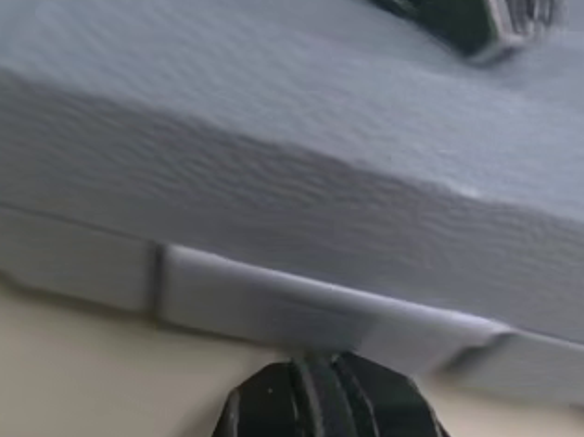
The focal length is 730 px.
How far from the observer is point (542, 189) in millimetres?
72

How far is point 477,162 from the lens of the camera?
0.236ft

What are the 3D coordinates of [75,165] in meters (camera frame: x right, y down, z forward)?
(-0.022, -0.005, 0.074)

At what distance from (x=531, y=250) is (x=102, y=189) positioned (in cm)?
4.5

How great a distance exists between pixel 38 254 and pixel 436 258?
4.6cm

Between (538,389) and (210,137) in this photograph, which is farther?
(538,389)

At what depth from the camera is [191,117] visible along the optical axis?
0.067m

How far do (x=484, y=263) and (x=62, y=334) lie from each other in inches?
2.28

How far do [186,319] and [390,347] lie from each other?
0.025 meters

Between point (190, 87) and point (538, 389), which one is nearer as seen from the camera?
point (190, 87)

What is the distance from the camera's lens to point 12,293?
0.338ft

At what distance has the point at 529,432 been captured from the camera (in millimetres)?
106

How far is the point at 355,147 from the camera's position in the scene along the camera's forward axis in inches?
2.72

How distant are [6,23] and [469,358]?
2.52 inches

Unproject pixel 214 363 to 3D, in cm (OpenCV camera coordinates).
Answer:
(-1.1, 2.0, 10.0)

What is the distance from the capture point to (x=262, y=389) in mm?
74

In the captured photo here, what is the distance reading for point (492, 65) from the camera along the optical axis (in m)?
0.077

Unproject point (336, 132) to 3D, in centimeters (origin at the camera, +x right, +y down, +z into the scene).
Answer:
(0.4, -0.8, 6.9)

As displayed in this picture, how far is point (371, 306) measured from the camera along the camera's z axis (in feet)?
0.268

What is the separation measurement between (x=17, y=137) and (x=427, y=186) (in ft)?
0.132
